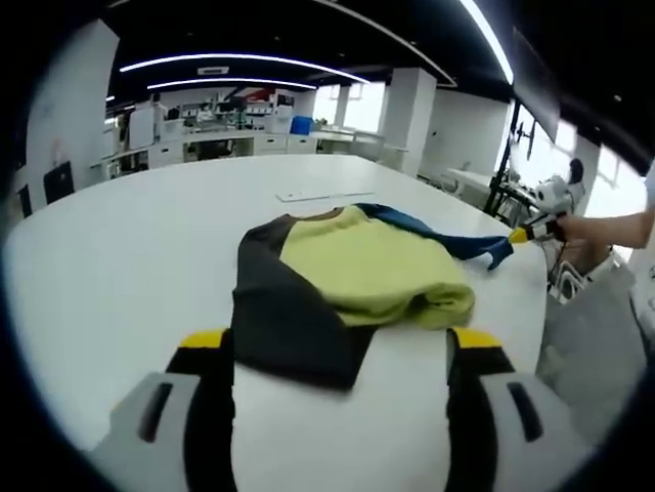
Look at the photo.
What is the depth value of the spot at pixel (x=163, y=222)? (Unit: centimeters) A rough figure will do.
Approx. 33 centimeters.

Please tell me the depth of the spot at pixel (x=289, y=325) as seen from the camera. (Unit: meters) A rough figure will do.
Approx. 0.19 meters.

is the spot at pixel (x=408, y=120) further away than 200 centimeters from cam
Yep.

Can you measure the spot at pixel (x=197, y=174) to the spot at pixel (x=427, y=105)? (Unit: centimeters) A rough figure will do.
Approx. 499 centimeters.

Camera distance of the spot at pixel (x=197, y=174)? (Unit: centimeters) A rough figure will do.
Approx. 62 centimeters.

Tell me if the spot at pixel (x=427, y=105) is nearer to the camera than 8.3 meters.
Yep.

